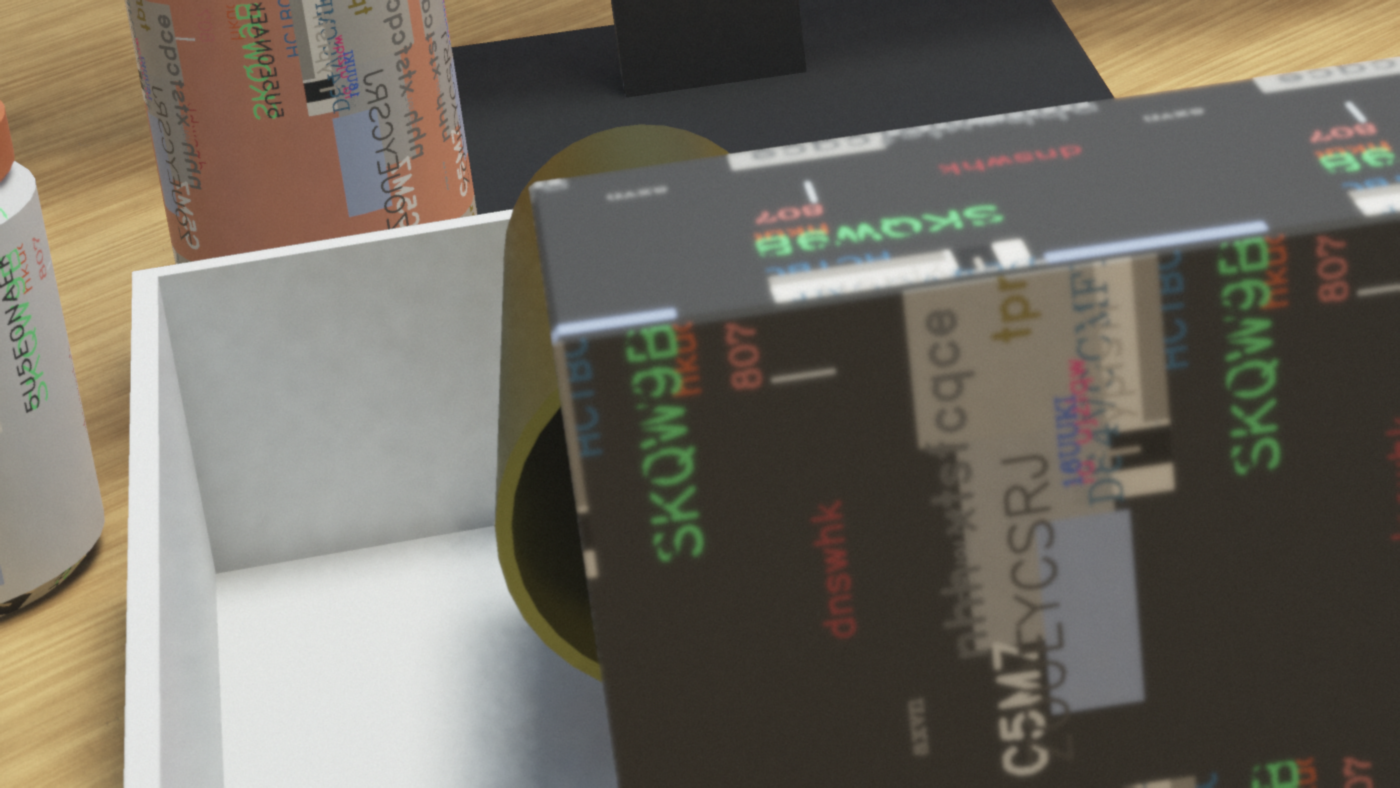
Query: Tell me the distance from the viewpoint to the spot at (493,324). Give it in centimeters.
Result: Around 75.2 cm.
Query: how about the spot at (235,11), is it farther than 40 cm from the camera
Answer yes or no.
Result: Yes.
Query: The spot at (37,112) vs the spot at (54,354), which is nearer the lens?
Result: The spot at (54,354).
Query: Is the spot at (566,371) nearer to the point the photo was taken from than the spot at (885,104)? Answer yes or no.
Result: Yes.
Query: Camera distance of the spot at (576,575)? Give it in centimeters.
Result: Around 64.6 cm.
